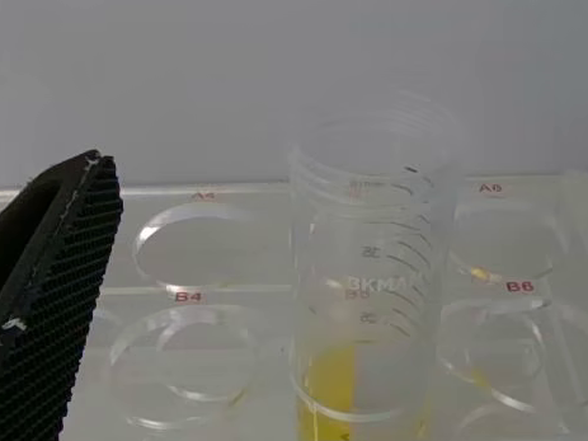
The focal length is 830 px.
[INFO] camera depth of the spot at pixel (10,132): 0.322 meters
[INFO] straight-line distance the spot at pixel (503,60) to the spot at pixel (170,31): 0.121 meters
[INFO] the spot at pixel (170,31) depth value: 0.295 meters
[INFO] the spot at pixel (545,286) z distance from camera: 0.221 meters
